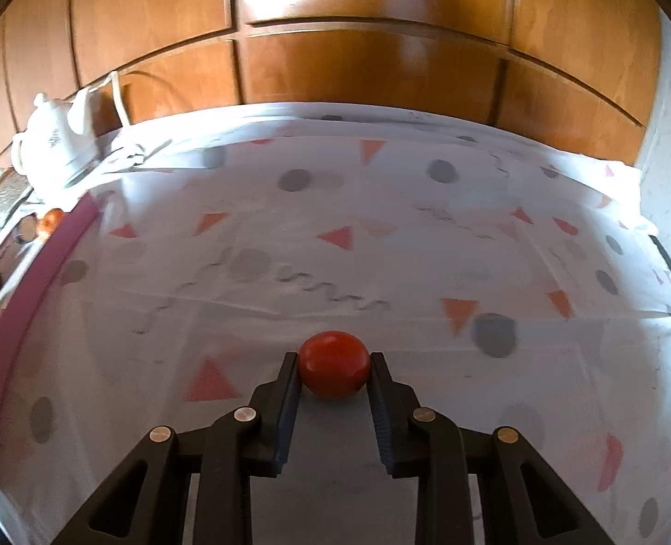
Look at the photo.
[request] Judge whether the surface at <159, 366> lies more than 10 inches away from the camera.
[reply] no
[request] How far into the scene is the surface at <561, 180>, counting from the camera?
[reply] about 9.1 inches
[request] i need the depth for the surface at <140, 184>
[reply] about 9.3 inches
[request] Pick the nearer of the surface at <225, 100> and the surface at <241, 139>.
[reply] the surface at <241, 139>
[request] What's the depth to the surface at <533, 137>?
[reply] about 13.4 inches
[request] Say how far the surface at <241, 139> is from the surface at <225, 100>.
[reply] about 5.2 inches
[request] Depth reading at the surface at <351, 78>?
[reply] about 13.1 inches
